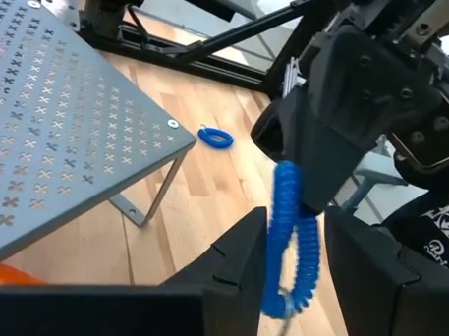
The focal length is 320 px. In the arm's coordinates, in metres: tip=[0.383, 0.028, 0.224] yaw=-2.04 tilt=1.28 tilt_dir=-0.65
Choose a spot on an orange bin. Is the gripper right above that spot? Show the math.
Orange bin: pixel (1, 275)
Where the gripper would land: (286, 229)
Offset right in the image ≈ -0.108 m
Offset up in the image ≈ 0.041 m (measured parallel to the ground, though from here the point appears below the landing spot)
Image right, in the arm's axes = (cos(yaw), sin(yaw)) = (cos(-2.04), sin(-2.04)) = (-0.452, -0.892)
Image up, in the arm's axes = (-sin(yaw), cos(yaw)) = (0.892, -0.452)
Move = offset right × image right + offset up × image up = -0.108 × (-0.452, -0.892) + 0.041 × (0.892, -0.452) = (0.085, 0.078) m
New position = tip + move = (0.383, 0.028) + (0.085, 0.078) = (0.468, 0.106) m
Distance to move = √(0.085² + 0.078²) = 0.115 m
Lined up (within 0.02 m)? 0.115 ≥ 0.02, so no
